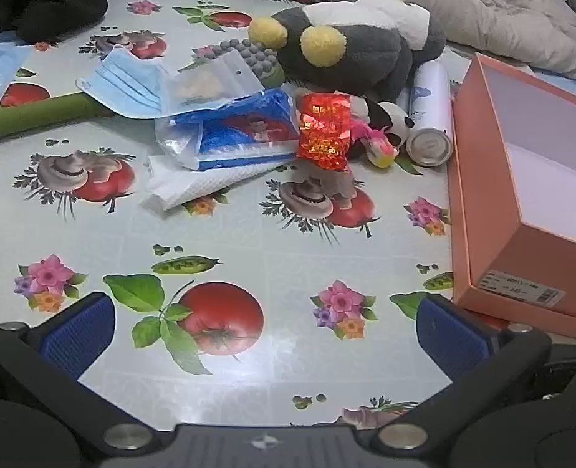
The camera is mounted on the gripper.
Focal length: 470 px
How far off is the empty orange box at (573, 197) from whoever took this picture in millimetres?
Roughly 603 mm.
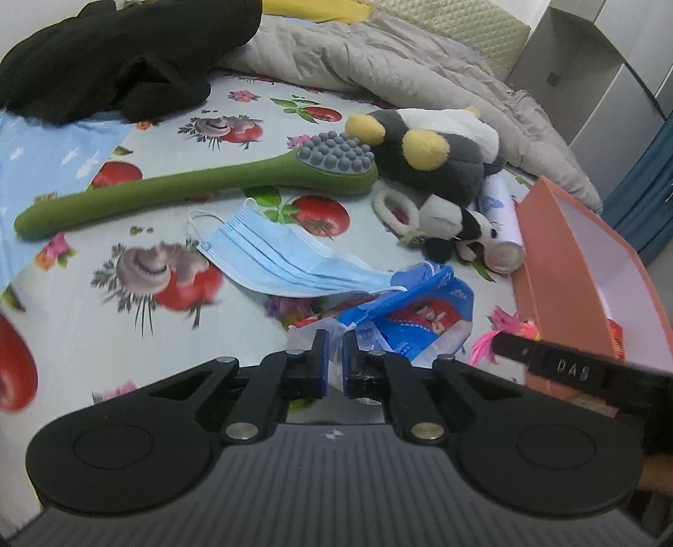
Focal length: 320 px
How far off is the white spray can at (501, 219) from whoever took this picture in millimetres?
Roughly 397 mm.
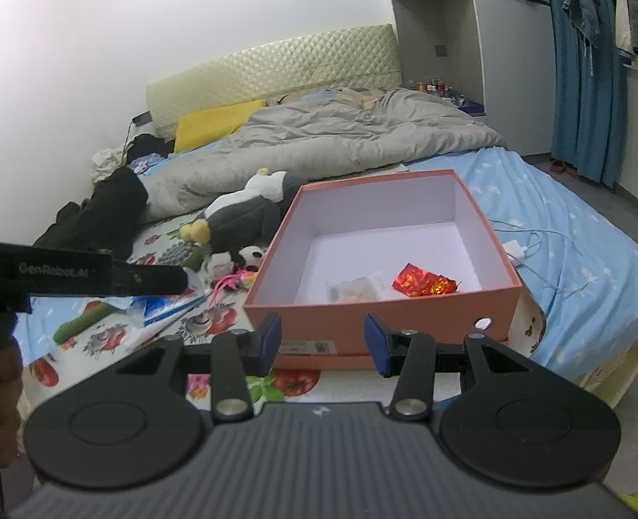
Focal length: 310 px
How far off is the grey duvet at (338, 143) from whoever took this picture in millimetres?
Roughly 851 mm.
